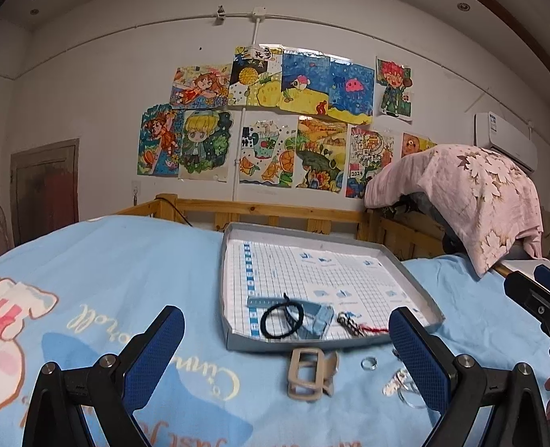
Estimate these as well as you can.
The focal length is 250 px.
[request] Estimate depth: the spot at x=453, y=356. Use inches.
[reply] Its depth is about 2.3 inches.
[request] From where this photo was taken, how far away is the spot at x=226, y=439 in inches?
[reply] Somewhere near 5.7 inches.
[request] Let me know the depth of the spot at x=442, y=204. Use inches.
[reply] Roughly 23.7 inches.
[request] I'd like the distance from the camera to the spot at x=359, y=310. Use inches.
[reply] Depth: 13.9 inches.
